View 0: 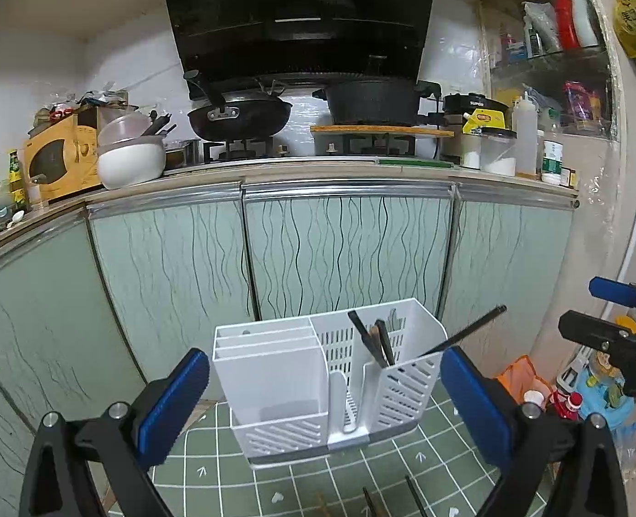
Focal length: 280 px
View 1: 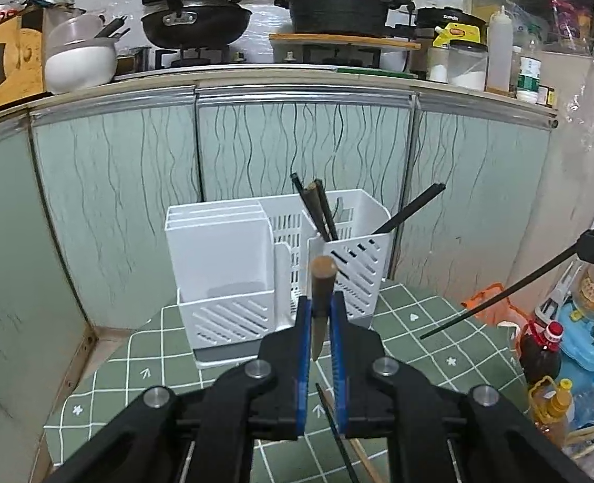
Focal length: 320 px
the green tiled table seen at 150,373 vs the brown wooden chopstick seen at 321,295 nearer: The brown wooden chopstick.
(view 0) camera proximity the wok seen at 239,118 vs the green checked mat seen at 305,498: The green checked mat.
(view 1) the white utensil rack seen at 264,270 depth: 34.5 cm.
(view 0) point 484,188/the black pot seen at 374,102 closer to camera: Point 484,188.
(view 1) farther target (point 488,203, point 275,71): Point 488,203.
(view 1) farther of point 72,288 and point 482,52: Point 72,288.
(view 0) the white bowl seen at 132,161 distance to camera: 52.3 cm.
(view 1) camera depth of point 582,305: 65.6 cm.
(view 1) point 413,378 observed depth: 7.4 cm.
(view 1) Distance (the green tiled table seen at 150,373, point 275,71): 56.2 cm.
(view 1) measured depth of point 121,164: 63.2 cm.
